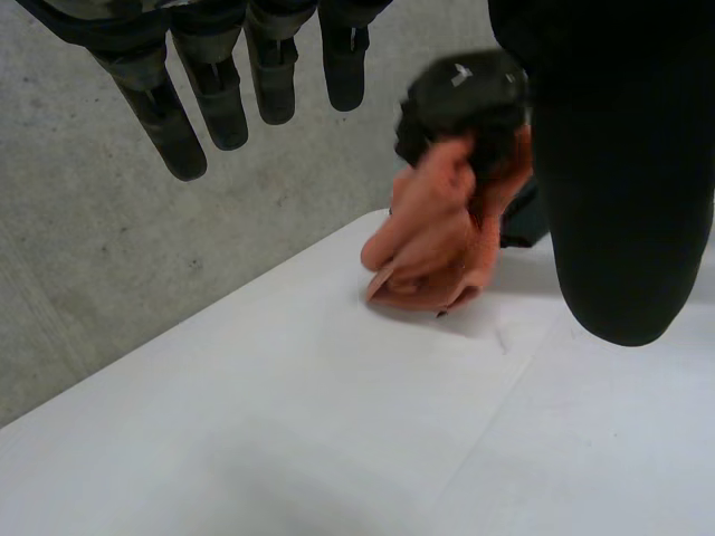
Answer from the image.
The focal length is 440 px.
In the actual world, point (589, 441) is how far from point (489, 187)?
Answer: Just about 23.5 cm.
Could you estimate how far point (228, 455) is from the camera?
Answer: About 36.9 cm from the camera.
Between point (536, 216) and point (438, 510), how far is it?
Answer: approx 43.0 cm
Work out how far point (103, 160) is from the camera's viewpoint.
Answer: Around 61.4 cm.
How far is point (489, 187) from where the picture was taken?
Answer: I'd say 41.7 cm.
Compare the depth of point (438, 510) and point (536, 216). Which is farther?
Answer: Point (536, 216) is further.
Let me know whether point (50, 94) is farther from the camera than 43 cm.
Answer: yes
